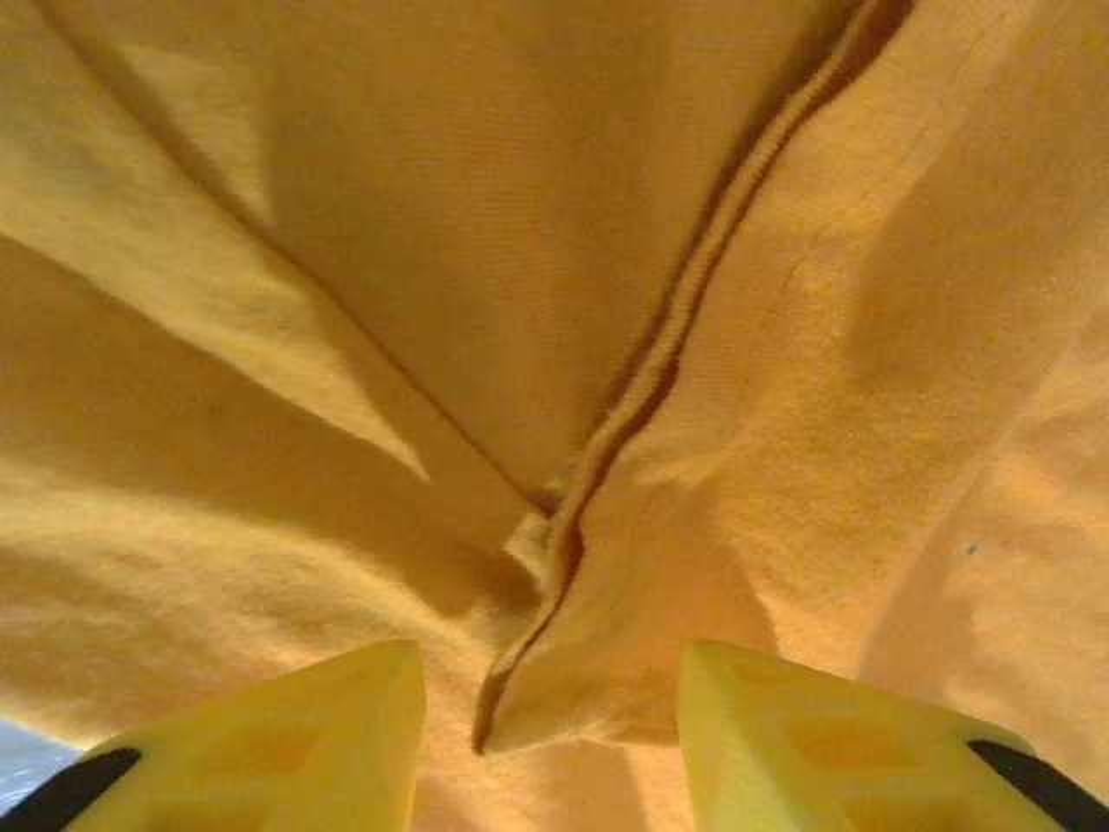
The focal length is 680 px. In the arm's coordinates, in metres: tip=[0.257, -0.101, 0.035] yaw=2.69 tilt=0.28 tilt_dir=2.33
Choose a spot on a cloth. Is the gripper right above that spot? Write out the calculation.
Cloth: at (548, 342)
Where the gripper would land: (527, 608)
Offset right in the image ≈ 0.005 m
Offset up in the image ≈ 0.040 m
Image right, in the arm's axes = (cos(yaw), sin(yaw)) = (cos(2.69), sin(2.69)) = (-0.900, 0.436)
Image up, in the arm's axes = (-sin(yaw), cos(yaw)) = (-0.436, -0.900)
Move = offset right * image right + offset up * image up = 0.005 * (-0.900, 0.436) + 0.040 * (-0.436, -0.900) = (-0.022, -0.034) m
Goal = tip + move = (0.257, -0.101) + (-0.022, -0.034) = (0.235, -0.135) m
Distance to move = sqrt((-0.022)^2 + (-0.034)^2) = 0.040 m
Lined up (within 0.02 m)? 0.040 >= 0.02, so no
